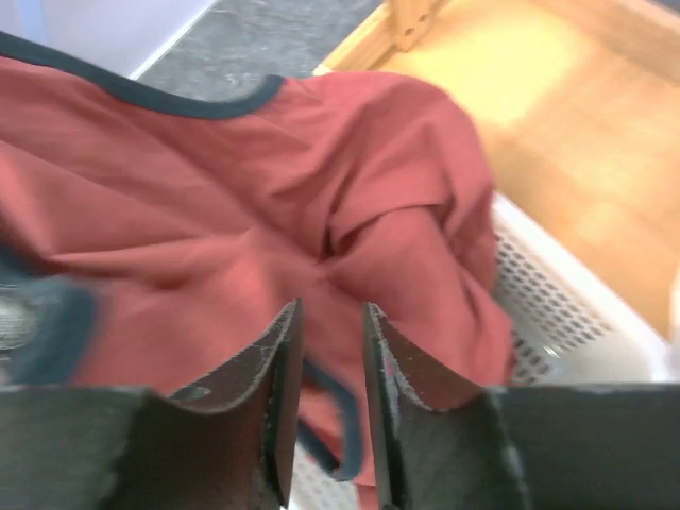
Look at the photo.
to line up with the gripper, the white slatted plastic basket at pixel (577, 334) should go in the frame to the left.
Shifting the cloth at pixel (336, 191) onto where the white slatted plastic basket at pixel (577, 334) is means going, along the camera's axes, 181 millimetres to the right, 104 millimetres down and 16 millimetres forward.
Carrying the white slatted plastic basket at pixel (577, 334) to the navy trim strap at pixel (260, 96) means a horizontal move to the left in the frame.
